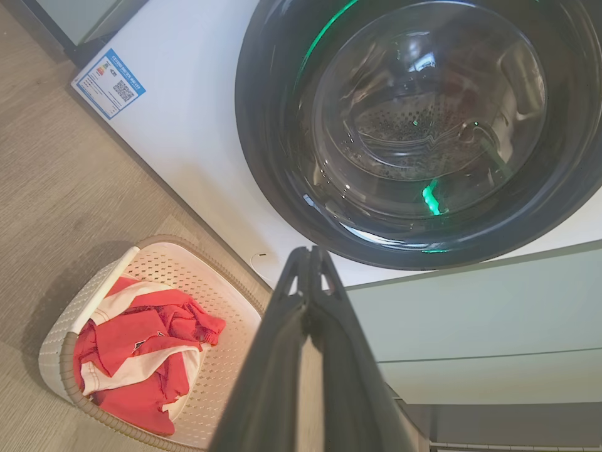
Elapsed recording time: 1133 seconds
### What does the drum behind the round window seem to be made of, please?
The drum seems to be made of shiny metal.

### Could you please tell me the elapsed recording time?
The elapsed recording time is 1133 seconds.

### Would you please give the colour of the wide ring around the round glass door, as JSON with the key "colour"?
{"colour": "black"}

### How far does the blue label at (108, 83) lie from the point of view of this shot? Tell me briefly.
About 45.9 centimetres.

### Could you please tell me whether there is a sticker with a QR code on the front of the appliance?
Yes, there is.

